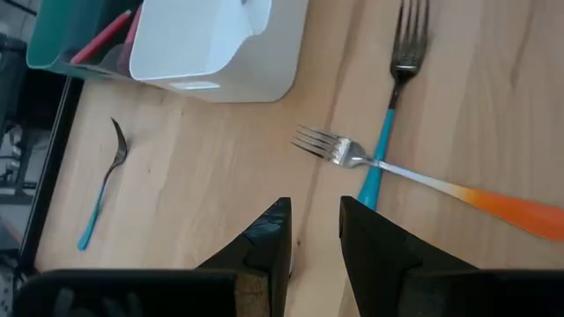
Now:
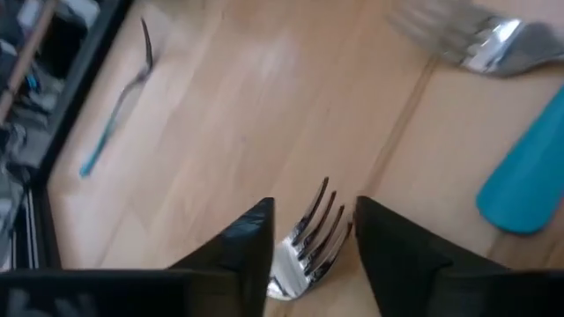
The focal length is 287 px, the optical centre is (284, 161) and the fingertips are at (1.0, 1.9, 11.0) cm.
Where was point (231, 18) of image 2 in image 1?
[190, 115]
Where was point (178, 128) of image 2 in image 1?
[169, 199]
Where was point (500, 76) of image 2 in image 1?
[346, 167]
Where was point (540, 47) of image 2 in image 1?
[359, 153]
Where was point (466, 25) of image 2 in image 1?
[329, 140]
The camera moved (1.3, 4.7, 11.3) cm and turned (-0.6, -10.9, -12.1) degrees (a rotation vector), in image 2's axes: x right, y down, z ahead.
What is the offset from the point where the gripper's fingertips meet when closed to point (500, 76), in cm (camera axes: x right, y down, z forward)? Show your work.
Match in image 1: (346, 167)
Lens distortion: small
Without the rotation = (346, 167) rotated by (0.6, 10.9, 12.1) degrees = (403, 184)
Disparity in y = 184 − 76 = 108 px
Pixels from centre = 184 − 161 = 23 px
Depth = (focal length × move down − pixels from centre × move ahead) ÷ disparity = (287 × 4.7 − 23 × 11.3) ÷ 108 = (1348.9 − 259.9) ÷ 108 = 1089 ÷ 108 = 10.1 cm
Right of the camera = (x − centre x) × depth ÷ focal length = (500 − 284) × 10.1 ÷ 287 = 7.6 cm
Down from the camera = (y − centre y) × depth ÷ focal length = (76 − 161) × 10.1 ÷ 287 = -3.0 cm
Offset = (right, down, depth) − fingertips = (7.6, -3.0, 10.1) − (1.0, 1.9, 11.0) = (6.6, -4.9, -0.9) cm
Between the fingers? no
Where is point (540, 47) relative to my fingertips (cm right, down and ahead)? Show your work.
Match in image 1: (359, 153)
Lens distortion: small
Without the rotation = (359, 153) rotated by (0.6, 10.9, 12.1) degrees = (421, 172)
Disparity in y = 172 − 47 = 125 px
Pixels from centre = 172 − 161 = 11 px
Depth = (focal length × move down − pixels from centre × move ahead) ÷ disparity = (287 × 4.7 − 11 × 11.3) ÷ 125 = (1348.9 − 124.3) ÷ 125 = 1224.6 ÷ 125 = 9.8 cm
Right of the camera ≈ 8.9 cm
Down from the camera ≈ -4.0 cm
Offset = (right, down, depth) − fingertips = (8.9, -4.0, 9.8) − (1.0, 1.9, 11.0) = (7.9, -5.9, -1.2) cm
Between the fingers? no
